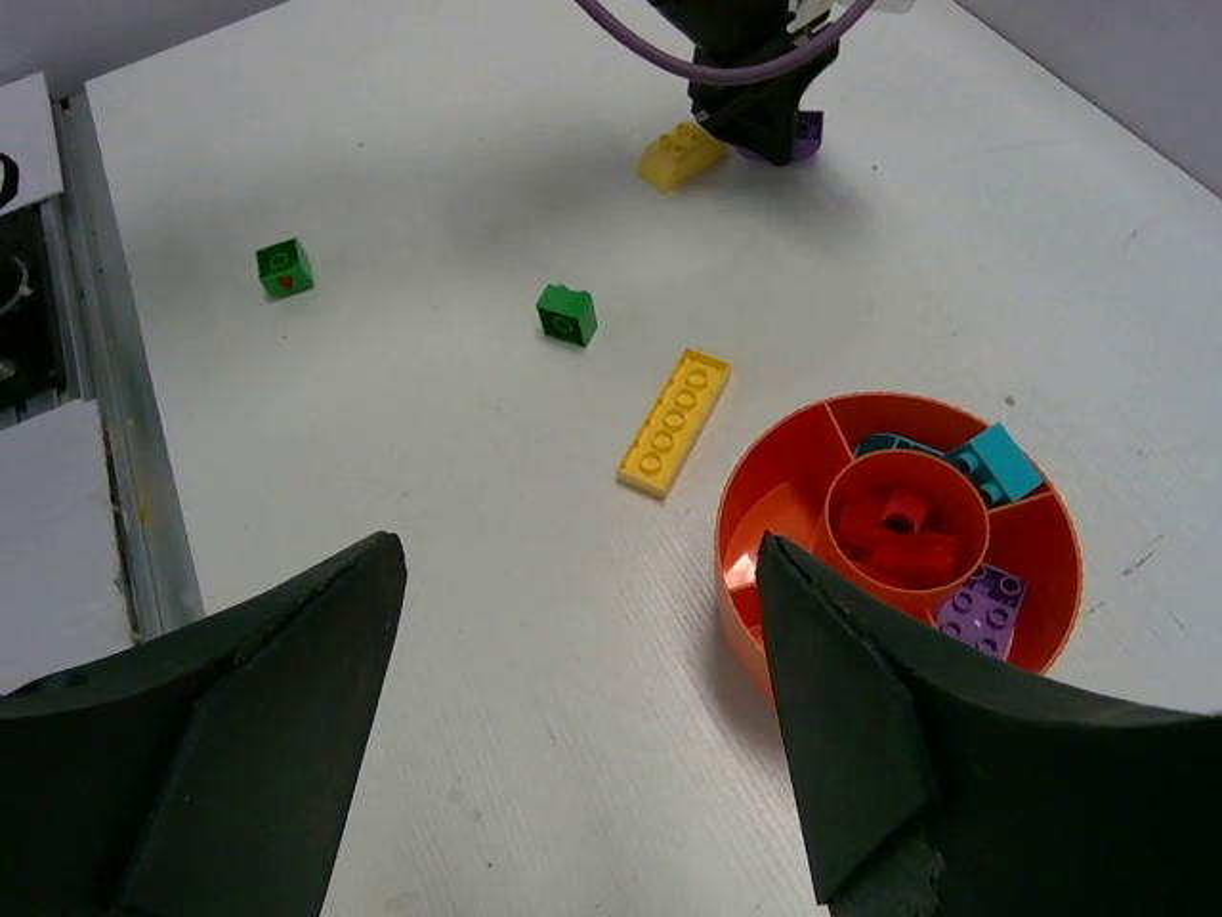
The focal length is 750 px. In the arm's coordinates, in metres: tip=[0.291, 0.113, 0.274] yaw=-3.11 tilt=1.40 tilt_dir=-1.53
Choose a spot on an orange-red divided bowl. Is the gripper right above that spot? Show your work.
Orange-red divided bowl: at (778, 491)
Spot straight below the gripper: (641, 756)
Error right in the image ≈ 0.076 m
Error up in the image ≈ 0.128 m
Image right, in the arm's axes = (cos(yaw), sin(yaw)) = (cos(-3.11), sin(-3.11)) = (-1.000, -0.032)
Image up, in the arm's axes = (-sin(yaw), cos(yaw)) = (0.032, -1.000)
Move = error right × image right + error up × image up = 0.076 × (-1.000, -0.032) + 0.128 × (0.032, -1.000) = (-0.072, -0.130) m
New position = tip + move = (0.291, 0.113) + (-0.072, -0.130) = (0.219, -0.017) m
Distance to move = √((-0.072)² + (-0.130)²) = 0.149 m
Lined up (within 0.02 m)? 0.149 ≥ 0.02, so no
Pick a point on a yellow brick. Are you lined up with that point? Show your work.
Yellow brick: at (652, 467)
Spot straight below the gripper: (641, 756)
Error right in the image ≈ 0.009 m
Error up in the image ≈ 0.159 m
Image right, in the arm's axes = (cos(yaw), sin(yaw)) = (cos(-3.11), sin(-3.11)) = (-1.000, -0.032)
Image up, in the arm's axes = (-sin(yaw), cos(yaw)) = (0.032, -1.000)
Move = error right × image right + error up × image up = 0.009 × (-1.000, -0.032) + 0.159 × (0.032, -1.000) = (-0.004, -0.159) m
New position = tip + move = (0.291, 0.113) + (-0.004, -0.159) = (0.287, -0.046) m
Distance to move = √((-0.004)² + (-0.159)²) = 0.159 m
Lined up (within 0.02 m)? 0.159 ≥ 0.02, so no
